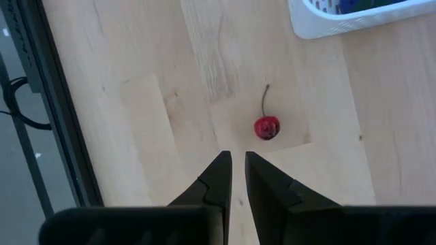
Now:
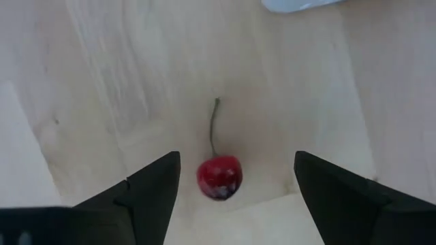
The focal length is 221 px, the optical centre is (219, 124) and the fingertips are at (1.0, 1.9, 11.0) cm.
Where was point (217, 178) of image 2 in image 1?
[265, 127]
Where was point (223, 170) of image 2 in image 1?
[269, 123]
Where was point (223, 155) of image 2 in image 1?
[268, 117]
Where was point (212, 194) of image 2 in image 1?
[262, 135]
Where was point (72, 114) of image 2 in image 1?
[185, 91]
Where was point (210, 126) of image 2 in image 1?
[262, 99]
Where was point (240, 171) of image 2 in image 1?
[278, 124]
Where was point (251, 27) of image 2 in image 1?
[288, 46]
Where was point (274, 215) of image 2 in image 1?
[297, 155]
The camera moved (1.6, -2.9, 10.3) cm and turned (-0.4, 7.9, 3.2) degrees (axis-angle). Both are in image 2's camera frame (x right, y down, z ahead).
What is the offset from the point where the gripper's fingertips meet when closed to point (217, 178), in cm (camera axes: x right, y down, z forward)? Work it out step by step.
Match in image 1: (265, 127)
Lens distortion: small
With the camera's turn undone = (265, 127) rotated by (0.4, -7.9, -3.2) degrees = (234, 124)
Disparity in y = 124 − 178 = -54 px
Pixels from centre = 124 − 124 = 0 px
Depth = (focal length × move down − pixels from centre × move ahead) / disparity = (221 × (-2.9) − 0 × 10.3) / (-54) = (-640.9 − 0) / (-54) = -640.9 / (-54) = 11.9 cm
Right of the camera = (x − centre x) × depth / focal length = (217 − 219) × 11.9 / 221 = -0.1 cm
Down from the camera = (y − centre y) × depth / focal length = (178 − 124) × 11.9 / 221 = 2.9 cm
Offset = (right, down, depth) − fingertips = (-0.1, 2.9, 11.9) − (1.0, 1.9, 11.0) = (-1.1, 1.0, 0.9) cm
Would closing now pinch that exact spot? maybe
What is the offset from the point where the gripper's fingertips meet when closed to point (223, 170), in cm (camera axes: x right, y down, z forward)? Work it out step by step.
Match in image 1: (269, 123)
Lens distortion: small
With the camera's turn undone = (269, 123) rotated by (0.4, -7.9, -3.2) degrees = (238, 120)
Disparity in y = 120 − 170 = -50 px
Pixels from centre = 120 − 124 = -4 px
Depth = (focal length × move down − pixels from centre × move ahead) / disparity = (221 × (-2.9) − (-4) × 10.3) / (-50) = (-640.9 − (-41.2)) / (-50) = -599.7 / (-50) = 12.0 cm
Right of the camera = (x − centre x) × depth / focal length = (223 − 219) × 12.0 / 221 = 0.2 cm
Down from the camera = (y − centre y) × depth / focal length = (170 − 124) × 12.0 / 221 = 2.5 cm
Offset = (right, down, depth) − fingertips = (0.2, 2.5, 12.0) − (1.0, 1.9, 11.0) = (-0.8, 0.6, 1.0) cm
Would closing now pinch that exact spot? maybe
